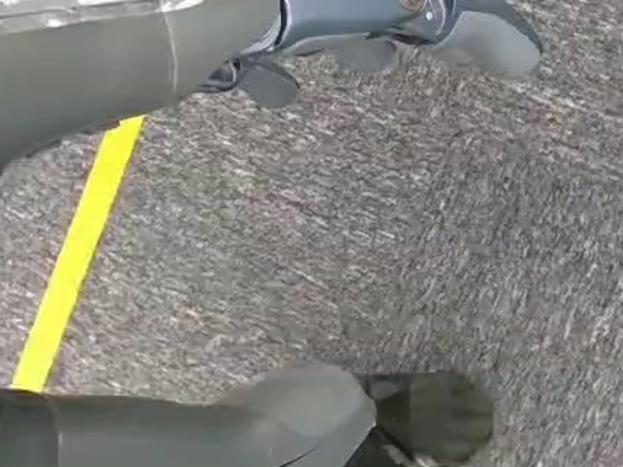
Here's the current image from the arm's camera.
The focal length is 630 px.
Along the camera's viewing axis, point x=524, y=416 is 605 mm out.
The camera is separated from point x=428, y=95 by 641 mm.
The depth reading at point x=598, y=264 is 592 mm.
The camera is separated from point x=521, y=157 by 615 mm.
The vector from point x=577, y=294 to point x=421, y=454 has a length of 218 mm.
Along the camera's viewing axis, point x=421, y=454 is 615 mm out.
